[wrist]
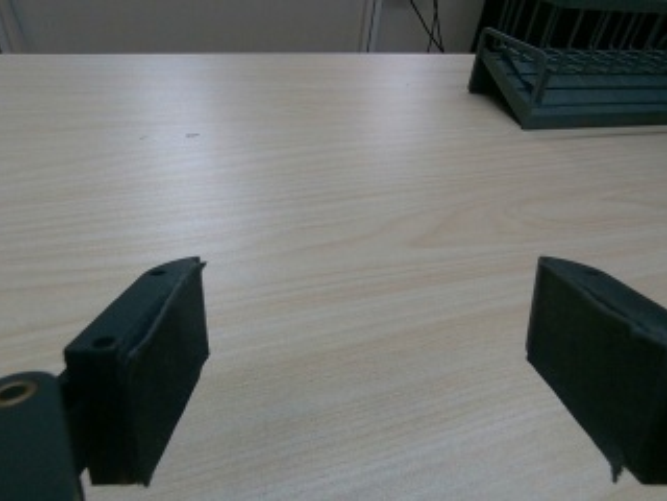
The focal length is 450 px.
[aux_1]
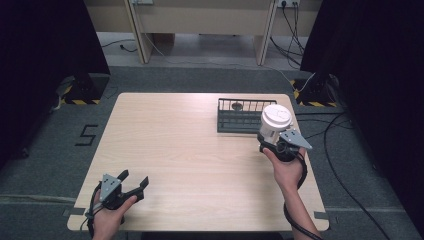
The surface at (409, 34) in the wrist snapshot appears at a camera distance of 1725 millimetres.
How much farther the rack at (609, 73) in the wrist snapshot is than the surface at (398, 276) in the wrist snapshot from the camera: 225 millimetres.
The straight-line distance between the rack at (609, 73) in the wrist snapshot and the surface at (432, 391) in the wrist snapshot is 432 millimetres.
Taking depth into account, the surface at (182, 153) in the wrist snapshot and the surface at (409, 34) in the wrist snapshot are 1660 millimetres apart.
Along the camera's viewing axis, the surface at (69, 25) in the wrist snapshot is 1362 millimetres out.
